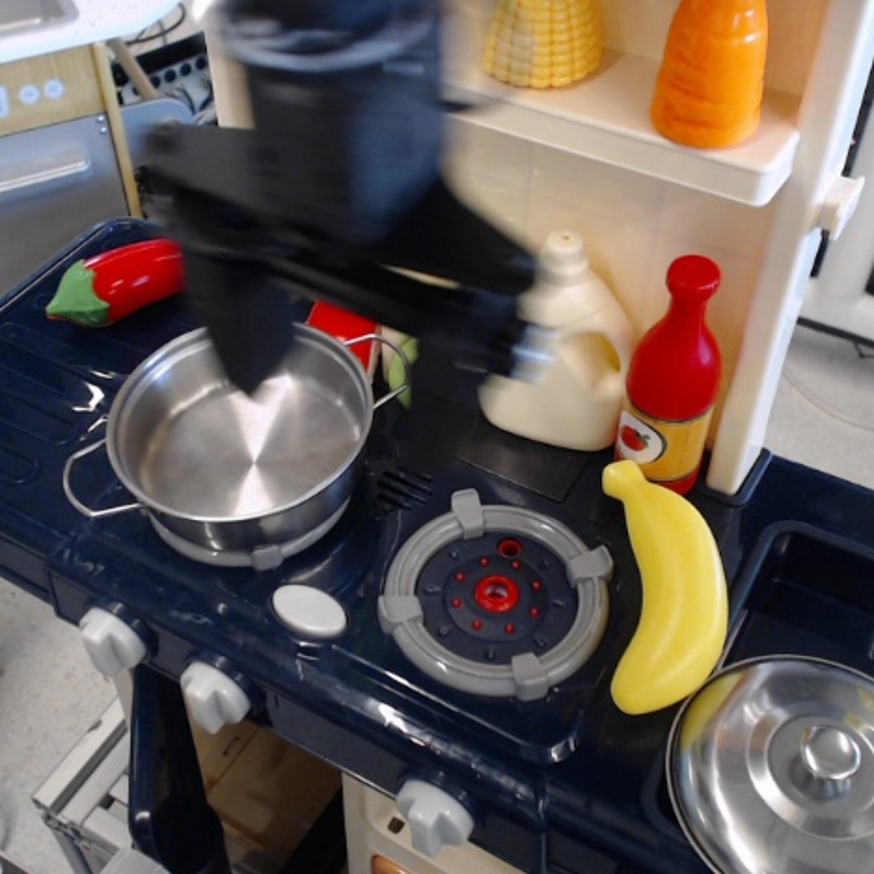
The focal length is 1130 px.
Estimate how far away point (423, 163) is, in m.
0.262
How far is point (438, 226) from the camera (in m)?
0.250
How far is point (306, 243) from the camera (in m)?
0.248
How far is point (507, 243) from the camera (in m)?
0.248
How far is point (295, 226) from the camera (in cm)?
24.8
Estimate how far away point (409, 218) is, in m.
0.252
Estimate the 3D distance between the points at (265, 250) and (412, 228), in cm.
4.1
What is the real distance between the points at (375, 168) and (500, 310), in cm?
4.1
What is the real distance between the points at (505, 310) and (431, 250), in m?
0.021
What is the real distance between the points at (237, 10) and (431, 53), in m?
0.043
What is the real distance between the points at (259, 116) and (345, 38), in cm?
3.1
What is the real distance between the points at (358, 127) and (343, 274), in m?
0.048
